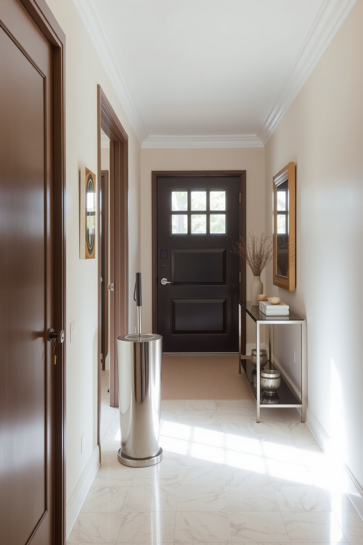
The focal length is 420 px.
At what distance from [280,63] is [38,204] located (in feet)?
7.61

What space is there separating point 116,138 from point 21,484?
282cm

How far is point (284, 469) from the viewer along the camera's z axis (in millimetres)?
2449

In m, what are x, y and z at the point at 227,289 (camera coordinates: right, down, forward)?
(0.56, 0.21, 5.14)

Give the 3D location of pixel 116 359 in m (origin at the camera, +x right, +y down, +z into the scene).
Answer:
(-0.54, 0.73, 3.52)

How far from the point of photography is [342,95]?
2.31 m

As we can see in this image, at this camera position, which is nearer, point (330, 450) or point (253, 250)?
point (330, 450)

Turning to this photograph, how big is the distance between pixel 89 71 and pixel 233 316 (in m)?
3.43

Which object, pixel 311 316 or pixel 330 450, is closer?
pixel 330 450

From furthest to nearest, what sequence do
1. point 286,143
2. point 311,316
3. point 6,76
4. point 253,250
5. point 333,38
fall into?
point 253,250
point 286,143
point 311,316
point 333,38
point 6,76

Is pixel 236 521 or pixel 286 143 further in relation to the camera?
pixel 286 143

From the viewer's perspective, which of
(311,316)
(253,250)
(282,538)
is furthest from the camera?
(253,250)

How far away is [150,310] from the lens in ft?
16.7

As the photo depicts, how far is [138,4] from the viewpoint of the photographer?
2.31 meters

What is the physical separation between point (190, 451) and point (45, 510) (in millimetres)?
1190

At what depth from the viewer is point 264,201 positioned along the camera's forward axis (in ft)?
16.5

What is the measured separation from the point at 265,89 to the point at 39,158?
259cm

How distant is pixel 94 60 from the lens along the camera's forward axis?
98.4 inches

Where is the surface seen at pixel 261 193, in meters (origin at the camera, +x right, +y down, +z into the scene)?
(0.97, -0.96, 5.06)

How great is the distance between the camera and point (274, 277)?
4.16 metres

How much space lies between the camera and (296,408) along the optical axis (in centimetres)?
340

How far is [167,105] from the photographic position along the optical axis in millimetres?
3934

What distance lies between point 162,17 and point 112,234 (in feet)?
5.67
